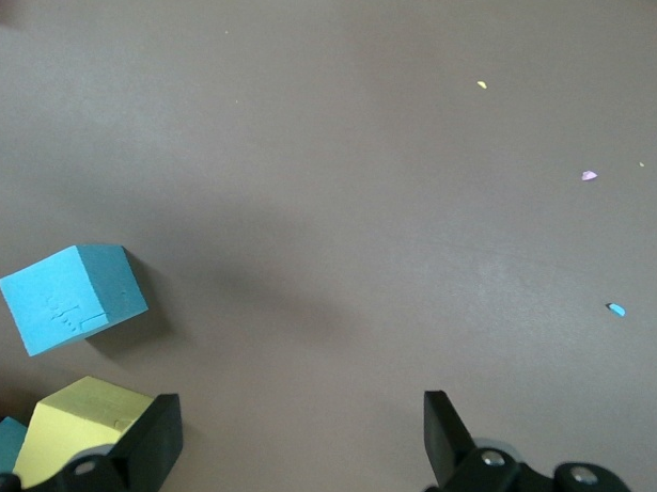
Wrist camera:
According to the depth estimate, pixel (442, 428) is 12.2 cm from the camera.
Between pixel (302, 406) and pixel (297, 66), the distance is 27.6 cm.
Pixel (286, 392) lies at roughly 33.6 cm from the camera.
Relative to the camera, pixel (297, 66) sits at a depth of 33.5 cm.
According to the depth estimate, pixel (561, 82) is 32.6 cm from the camera.
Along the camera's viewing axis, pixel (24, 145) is 34.5 cm out.
